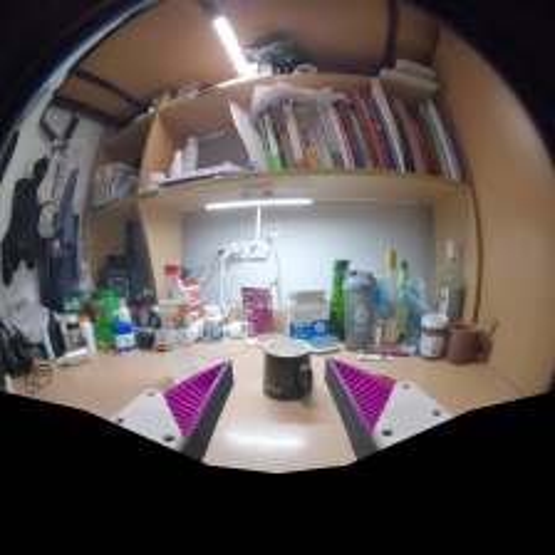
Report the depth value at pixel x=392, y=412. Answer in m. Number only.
0.067
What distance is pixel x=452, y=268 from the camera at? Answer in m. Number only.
0.494
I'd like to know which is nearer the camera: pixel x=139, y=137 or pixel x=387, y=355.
pixel x=387, y=355
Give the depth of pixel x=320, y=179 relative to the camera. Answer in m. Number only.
0.499
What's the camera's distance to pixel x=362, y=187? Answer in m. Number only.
0.540
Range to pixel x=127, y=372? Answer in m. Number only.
0.377
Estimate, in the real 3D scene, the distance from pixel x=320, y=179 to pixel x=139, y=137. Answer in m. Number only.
0.822
